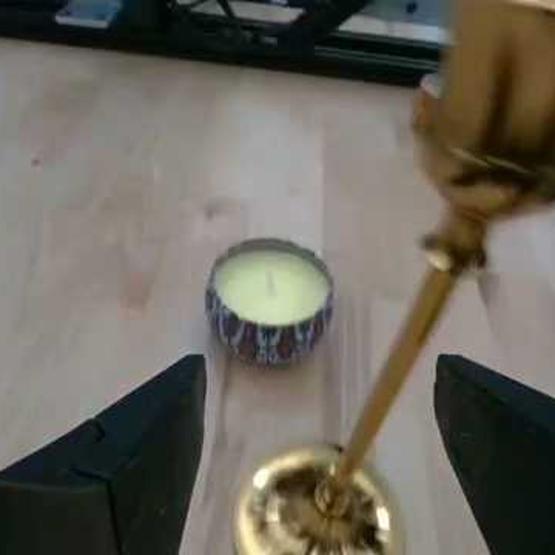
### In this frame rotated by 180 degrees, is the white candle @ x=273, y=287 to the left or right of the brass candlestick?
right

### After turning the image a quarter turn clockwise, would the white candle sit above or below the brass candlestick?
above

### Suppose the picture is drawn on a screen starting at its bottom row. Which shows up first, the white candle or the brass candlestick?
the white candle

